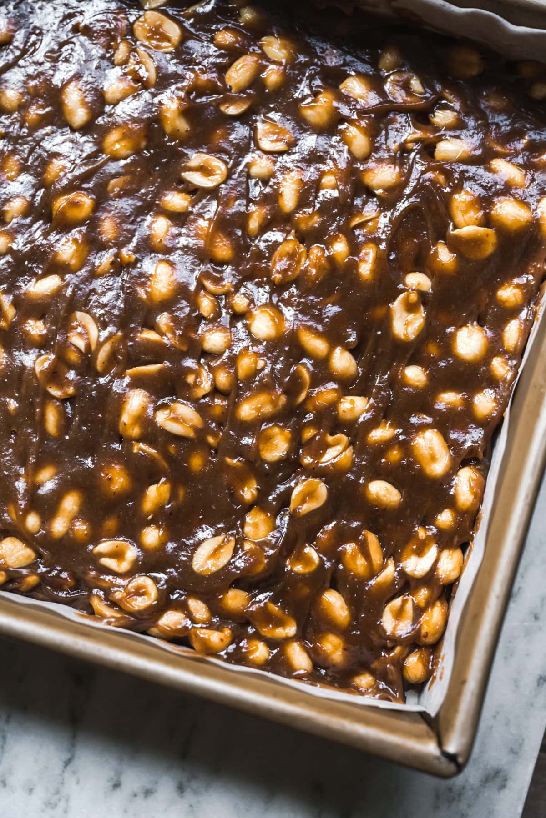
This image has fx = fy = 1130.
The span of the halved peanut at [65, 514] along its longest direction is 0.6 inches.
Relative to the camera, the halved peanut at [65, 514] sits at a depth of 13.2 inches.
